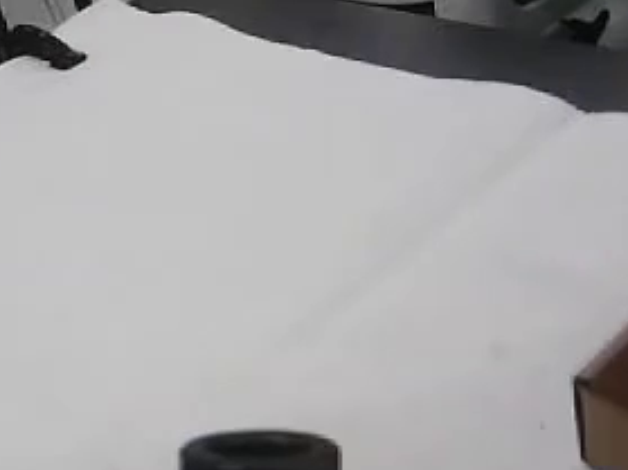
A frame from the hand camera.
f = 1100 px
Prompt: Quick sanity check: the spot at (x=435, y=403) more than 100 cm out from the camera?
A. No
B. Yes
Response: A.

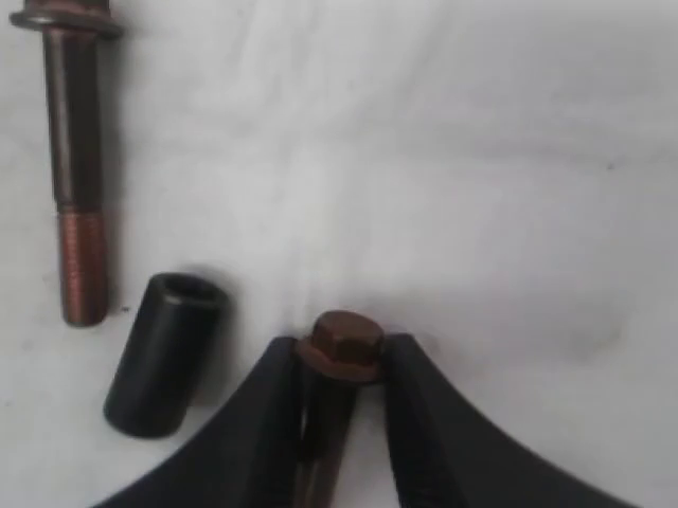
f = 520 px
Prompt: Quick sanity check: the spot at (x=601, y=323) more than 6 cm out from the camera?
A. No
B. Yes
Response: B.

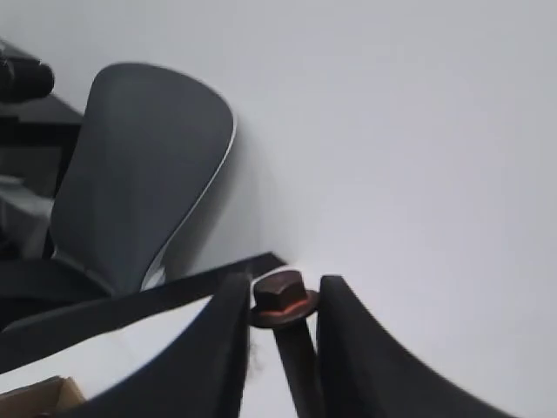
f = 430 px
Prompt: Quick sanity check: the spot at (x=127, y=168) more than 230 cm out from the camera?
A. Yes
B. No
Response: B.

